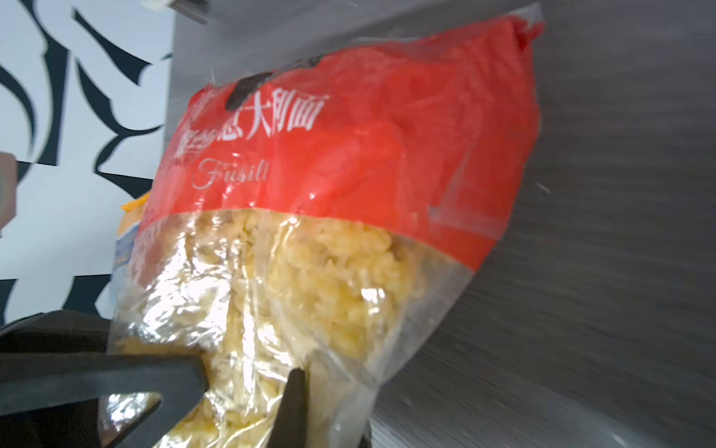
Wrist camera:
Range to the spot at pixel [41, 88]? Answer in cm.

38 cm

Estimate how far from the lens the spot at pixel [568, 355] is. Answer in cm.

12 cm

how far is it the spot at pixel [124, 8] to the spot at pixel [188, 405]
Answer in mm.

601 mm

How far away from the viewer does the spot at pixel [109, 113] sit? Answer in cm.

44 cm

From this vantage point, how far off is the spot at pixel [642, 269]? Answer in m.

0.11 m

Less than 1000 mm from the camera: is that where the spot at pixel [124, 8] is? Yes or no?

yes

